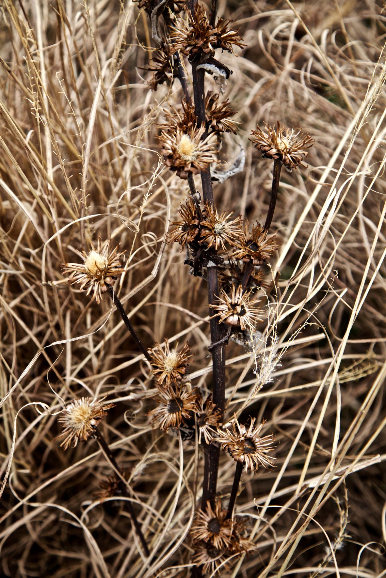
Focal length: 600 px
Input: How wide is the spiky seed pod at pixel (95, 269), so I know how far to open the claw? (Unit: millimeters)
Output: 20
Input: Whats the length of the brown dried stem segment at pixel (119, 471)
(Unit: millimeters)
Output: 55
Input: How far away does the brown dried stem segment at pixel (119, 471) sit from the point where this was shot? (Unit: millimeters)
Output: 248
